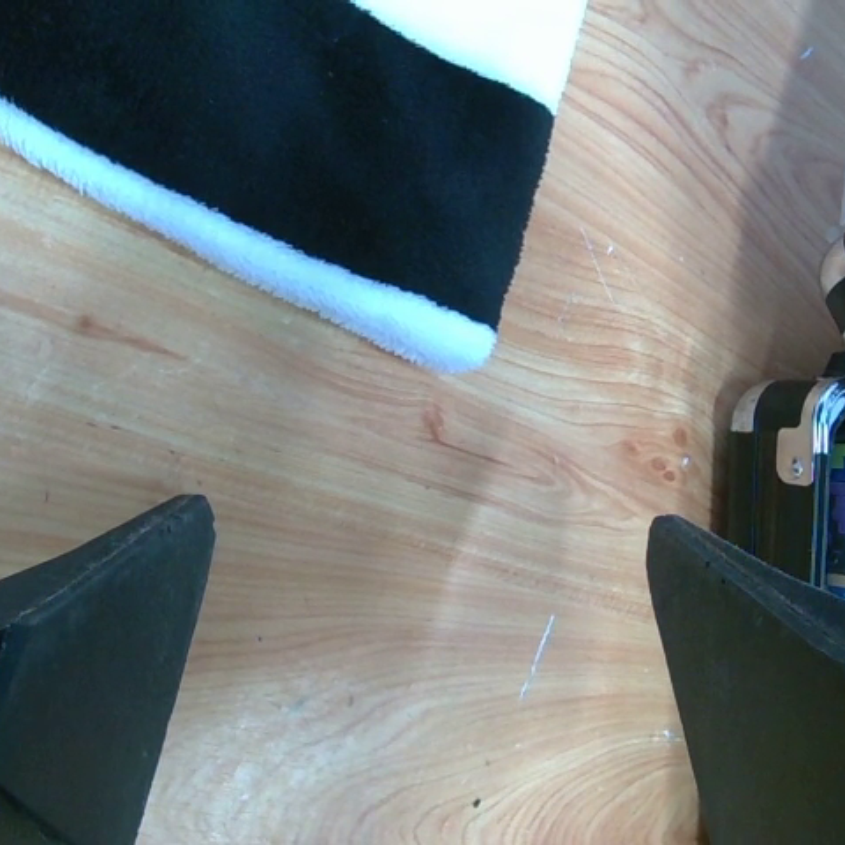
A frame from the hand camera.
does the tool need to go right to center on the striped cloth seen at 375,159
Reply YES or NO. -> NO
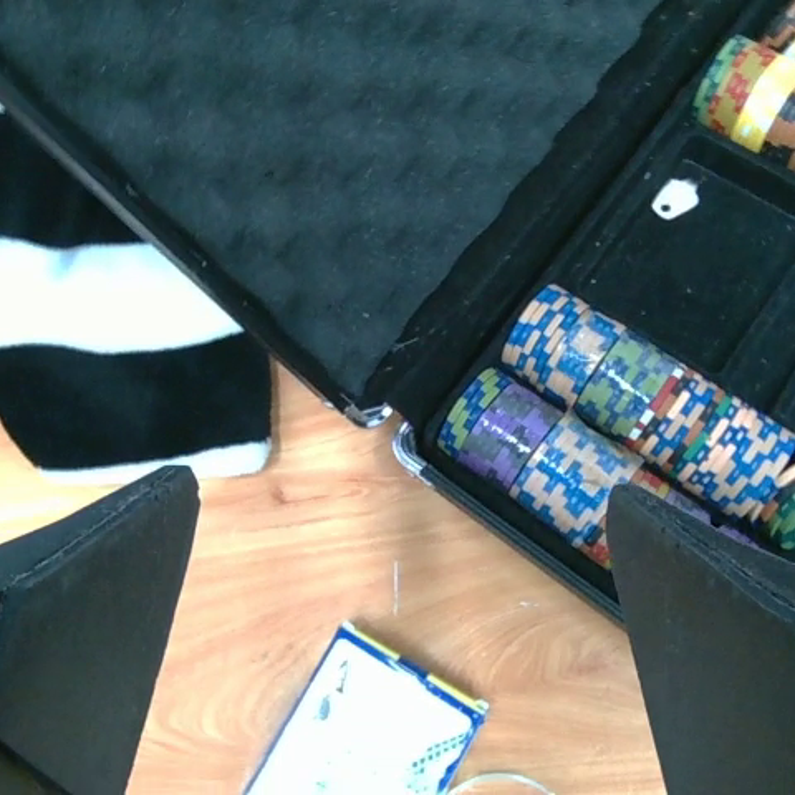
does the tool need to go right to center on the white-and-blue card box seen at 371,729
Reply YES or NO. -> NO
